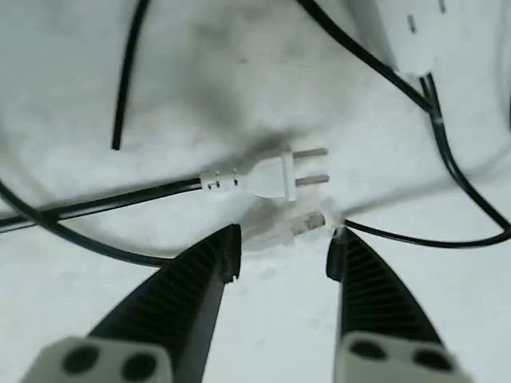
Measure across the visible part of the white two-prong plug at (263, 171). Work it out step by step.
Actual size ~ 1.9 cm
Opposite edges: (263, 153), (265, 197)
Apparent size = sqrt((265 - 263)**2 + (197 - 153)**2) = 44 px
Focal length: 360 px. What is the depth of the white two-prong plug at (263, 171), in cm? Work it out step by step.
Distance = focal length * actual size / apparent size = 360 * 1.9 / 44 = 15.5 cm
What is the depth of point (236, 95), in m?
0.14
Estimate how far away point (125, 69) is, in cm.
12.2
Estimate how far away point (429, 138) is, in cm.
18.1
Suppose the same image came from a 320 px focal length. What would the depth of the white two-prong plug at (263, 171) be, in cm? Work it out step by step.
Distance = focal length * actual size / apparent size = 320 * 1.9 / 44 = 13.8 cm
